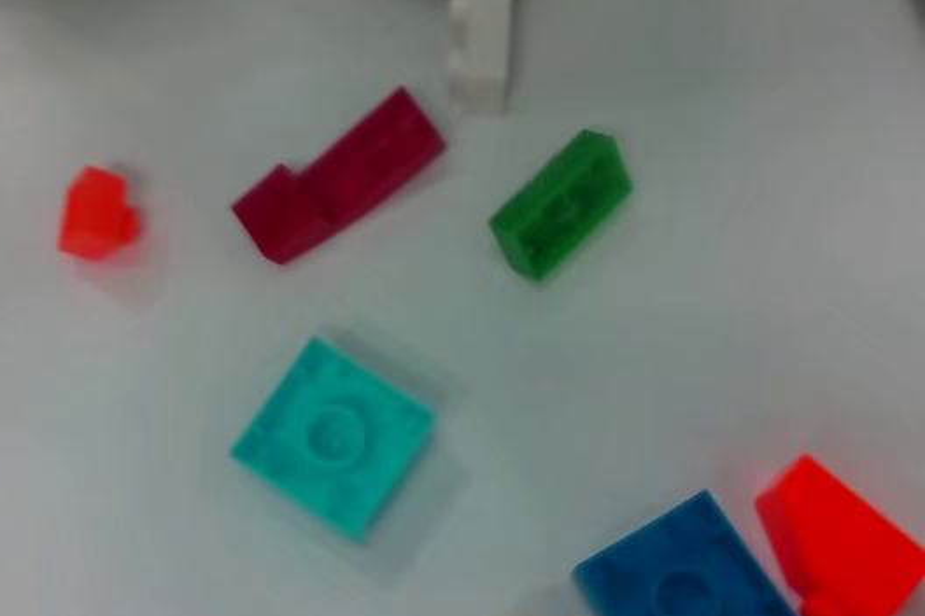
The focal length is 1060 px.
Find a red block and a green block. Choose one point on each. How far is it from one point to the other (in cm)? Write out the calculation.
Red block: pixel (852, 567), depth ≈ 20.8 cm
Green block: pixel (577, 191), depth ≈ 23.5 cm
Offset across the image ≈ 9.2 cm
Depth offset = 23.5 − 20.8 = 2.7 cm
Total distance = √(offset across the image² + depth offset²) = √(9.2² + 2.7²) = 9.6 cm
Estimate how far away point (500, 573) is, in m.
0.22
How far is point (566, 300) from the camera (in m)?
0.24
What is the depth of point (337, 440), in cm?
22.7
